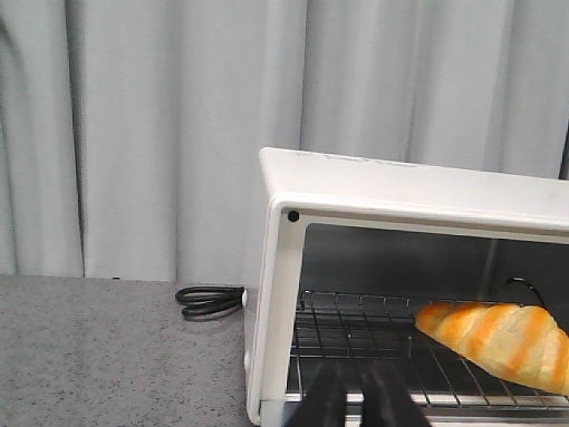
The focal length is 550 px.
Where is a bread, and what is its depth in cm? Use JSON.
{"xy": [517, 342], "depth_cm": 41.7}
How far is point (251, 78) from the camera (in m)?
0.661
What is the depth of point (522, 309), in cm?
44.1
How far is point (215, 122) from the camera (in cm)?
68.4
